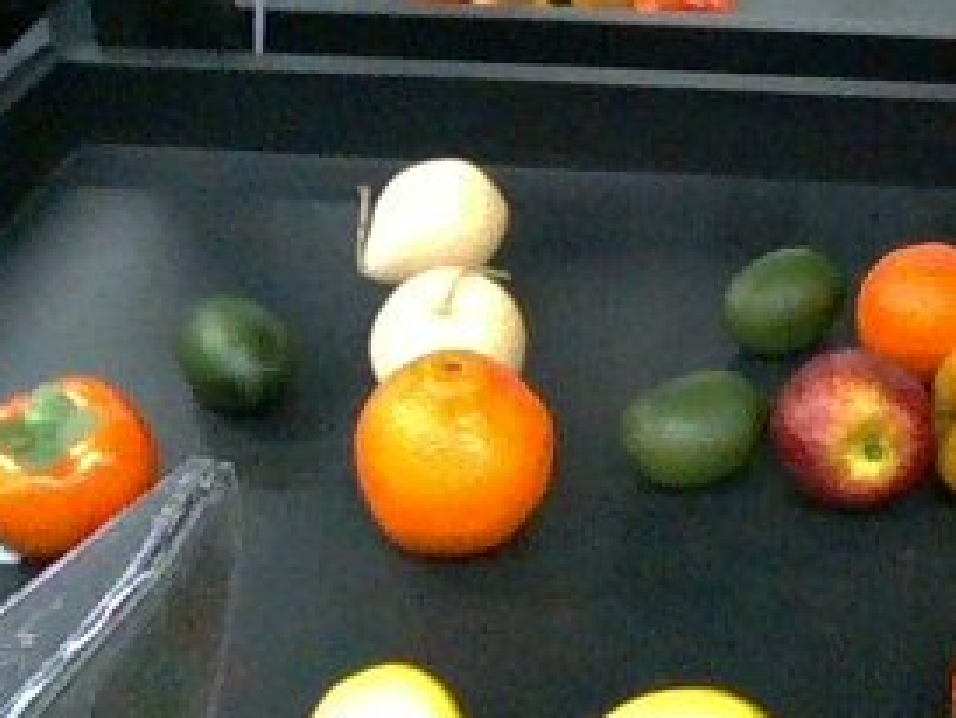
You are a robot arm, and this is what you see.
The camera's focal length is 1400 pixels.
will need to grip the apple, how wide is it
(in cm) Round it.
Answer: Just about 8 cm.
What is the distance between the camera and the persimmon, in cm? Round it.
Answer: That's 67 cm.
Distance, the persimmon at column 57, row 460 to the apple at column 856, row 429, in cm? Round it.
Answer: Somewhere around 39 cm.
